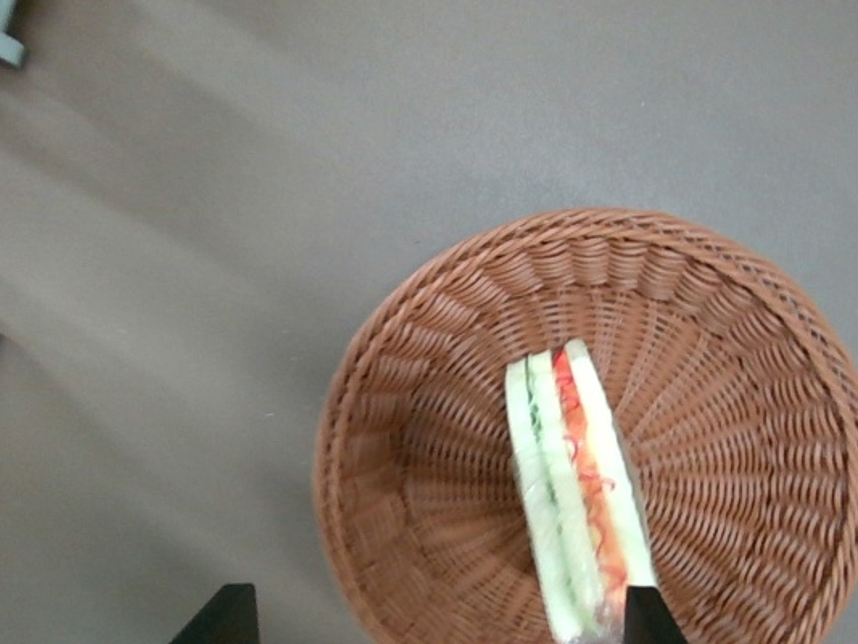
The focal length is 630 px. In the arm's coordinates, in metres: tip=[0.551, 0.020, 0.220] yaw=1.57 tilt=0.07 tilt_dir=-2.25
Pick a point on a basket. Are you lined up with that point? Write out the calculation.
Basket: at (736, 393)
Going straight down, the gripper lands at: (490, 441)
Offset right in the image ≈ 0.140 m
Offset up in the image ≈ 0.027 m
Image right, in the arm's axes = (cos(yaw), sin(yaw)) = (cos(1.57), sin(1.57)) = (0.001, 1.000)
Image up, in the arm's axes = (-sin(yaw), cos(yaw)) = (-1.000, 0.001)
Move = offset right * image right + offset up * image up = 0.140 * (0.001, 1.000) + 0.027 * (-1.000, 0.001) = (-0.027, 0.140) m
Target = tip + move = (0.551, 0.020) + (-0.027, 0.140) = (0.524, 0.160) m
Length of the move = sqrt((-0.027)^2 + 0.140^2) = 0.143 m
Lined up (within 0.02 m)? 0.143 >= 0.02, so no
